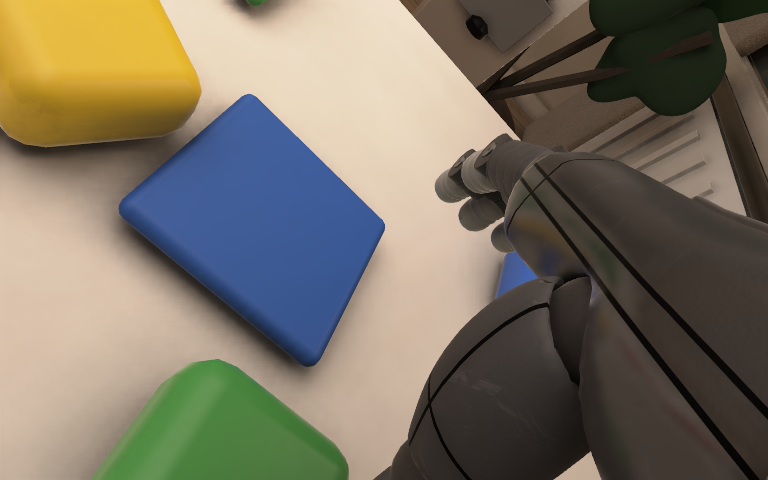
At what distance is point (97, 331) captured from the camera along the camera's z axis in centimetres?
24.3

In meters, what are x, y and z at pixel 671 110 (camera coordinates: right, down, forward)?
(0.790, -0.356, 1.495)

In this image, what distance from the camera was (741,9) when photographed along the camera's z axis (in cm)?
142.1

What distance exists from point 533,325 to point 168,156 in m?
0.279

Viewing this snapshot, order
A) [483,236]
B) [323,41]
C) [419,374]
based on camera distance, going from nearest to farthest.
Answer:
[419,374]
[323,41]
[483,236]

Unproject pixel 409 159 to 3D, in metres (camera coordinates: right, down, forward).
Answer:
(0.022, -0.070, 0.474)

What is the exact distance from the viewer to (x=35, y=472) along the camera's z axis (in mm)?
207

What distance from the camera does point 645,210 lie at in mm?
78

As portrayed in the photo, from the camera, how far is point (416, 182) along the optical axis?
0.466m

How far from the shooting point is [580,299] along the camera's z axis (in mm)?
75

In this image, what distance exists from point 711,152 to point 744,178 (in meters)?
0.200

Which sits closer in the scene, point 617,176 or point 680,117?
point 617,176

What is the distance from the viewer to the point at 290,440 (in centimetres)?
22.7

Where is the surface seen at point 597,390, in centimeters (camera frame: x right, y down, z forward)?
(2.6, 1.8, 6.5)

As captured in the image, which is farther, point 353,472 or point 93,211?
point 353,472

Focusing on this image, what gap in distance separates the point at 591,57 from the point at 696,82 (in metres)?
1.366

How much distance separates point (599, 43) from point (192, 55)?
2699 millimetres

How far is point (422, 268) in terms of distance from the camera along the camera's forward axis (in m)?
0.420

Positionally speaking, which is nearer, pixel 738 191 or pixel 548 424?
pixel 548 424

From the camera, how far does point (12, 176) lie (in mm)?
247

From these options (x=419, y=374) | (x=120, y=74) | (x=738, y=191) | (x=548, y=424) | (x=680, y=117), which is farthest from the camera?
(x=680, y=117)

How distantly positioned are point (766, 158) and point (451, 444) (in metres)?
1.580

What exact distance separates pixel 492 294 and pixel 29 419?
0.348 meters
